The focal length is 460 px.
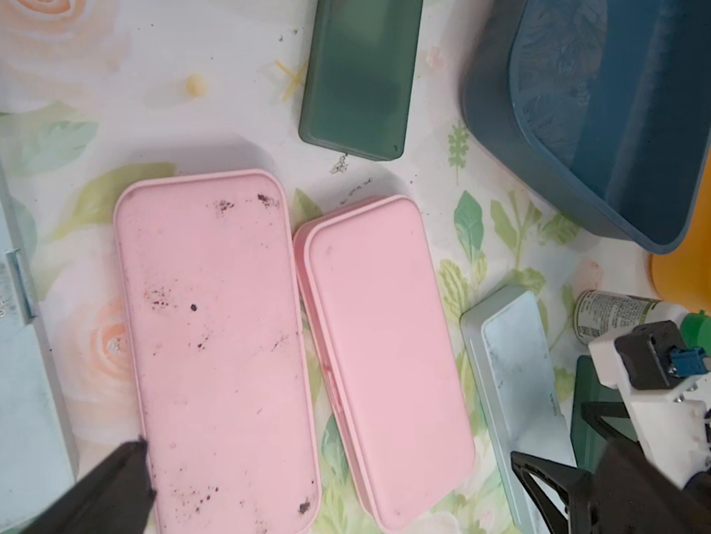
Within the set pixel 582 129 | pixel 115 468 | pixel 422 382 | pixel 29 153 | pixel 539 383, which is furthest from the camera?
pixel 582 129

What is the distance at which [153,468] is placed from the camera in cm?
24.2

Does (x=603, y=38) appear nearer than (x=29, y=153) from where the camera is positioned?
No

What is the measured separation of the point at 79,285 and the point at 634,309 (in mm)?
402

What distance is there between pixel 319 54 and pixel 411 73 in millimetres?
66

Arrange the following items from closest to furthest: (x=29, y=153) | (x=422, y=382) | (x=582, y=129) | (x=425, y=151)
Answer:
(x=29, y=153) → (x=422, y=382) → (x=425, y=151) → (x=582, y=129)

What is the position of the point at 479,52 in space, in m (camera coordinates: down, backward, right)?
(-0.156, -0.337, 0.096)

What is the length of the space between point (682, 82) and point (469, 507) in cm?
42.3

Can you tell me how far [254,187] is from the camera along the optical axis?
0.25 m

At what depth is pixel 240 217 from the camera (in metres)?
0.25

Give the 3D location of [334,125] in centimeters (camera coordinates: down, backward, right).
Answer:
(-8.5, -28.5, -1.3)

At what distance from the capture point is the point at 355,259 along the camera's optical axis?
28.3 centimetres

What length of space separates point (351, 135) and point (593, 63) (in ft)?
0.93

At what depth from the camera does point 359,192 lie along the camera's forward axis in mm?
317

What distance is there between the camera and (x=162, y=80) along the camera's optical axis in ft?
0.83

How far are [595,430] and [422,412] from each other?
0.21 meters

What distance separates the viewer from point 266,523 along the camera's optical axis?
274 millimetres

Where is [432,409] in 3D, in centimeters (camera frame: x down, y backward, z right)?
(8.7, -32.0, 5.2)

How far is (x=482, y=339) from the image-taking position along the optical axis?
35.1 cm

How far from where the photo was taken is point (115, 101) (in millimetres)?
243

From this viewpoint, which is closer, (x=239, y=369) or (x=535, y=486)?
(x=239, y=369)

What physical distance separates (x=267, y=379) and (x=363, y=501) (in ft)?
0.37

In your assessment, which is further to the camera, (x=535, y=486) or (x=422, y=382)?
(x=535, y=486)
